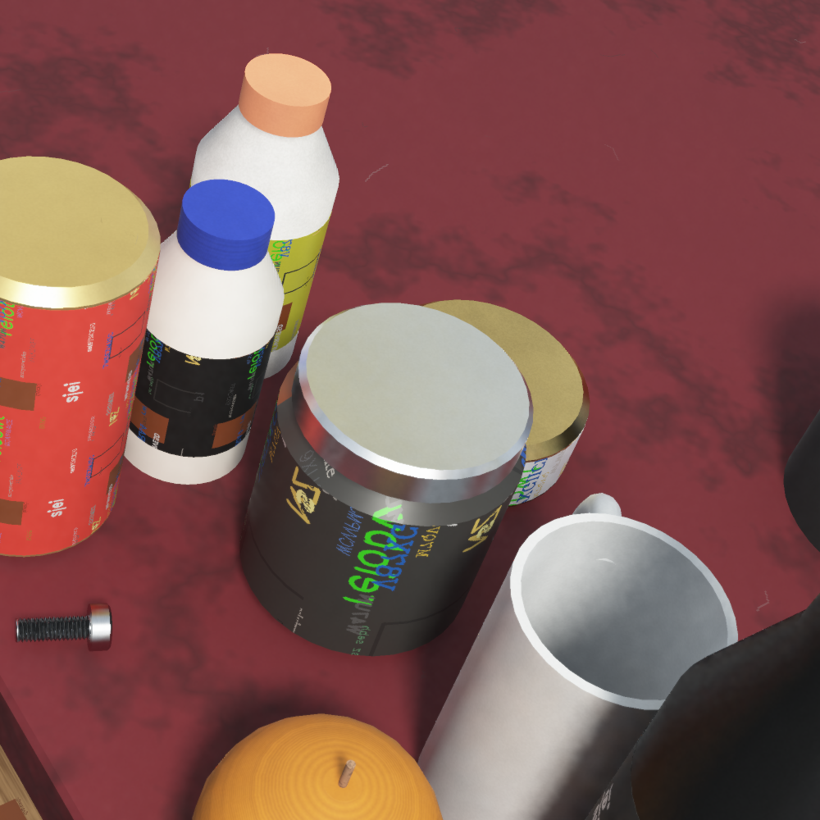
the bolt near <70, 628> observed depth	0.483 m.
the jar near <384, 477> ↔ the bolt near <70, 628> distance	0.115 m.
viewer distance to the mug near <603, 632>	0.475 m.
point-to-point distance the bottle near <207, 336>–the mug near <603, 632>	0.158 m.
